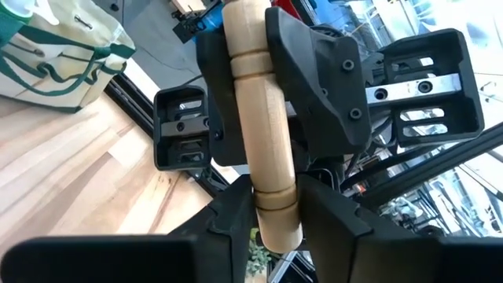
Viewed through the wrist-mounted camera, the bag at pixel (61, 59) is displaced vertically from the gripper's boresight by 0.047 m up.
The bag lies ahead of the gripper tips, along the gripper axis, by 0.233 m.
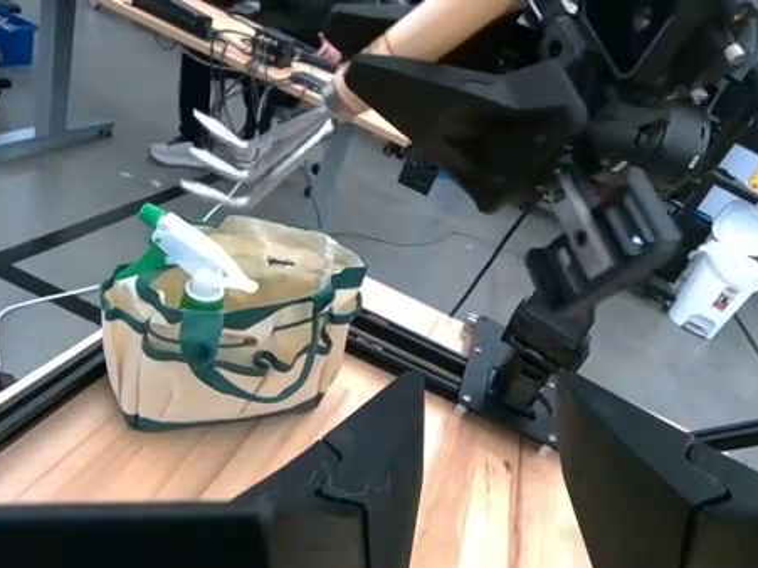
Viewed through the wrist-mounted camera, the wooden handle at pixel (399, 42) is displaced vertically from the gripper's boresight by 0.077 m up.
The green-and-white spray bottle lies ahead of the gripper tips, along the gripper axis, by 0.281 m.
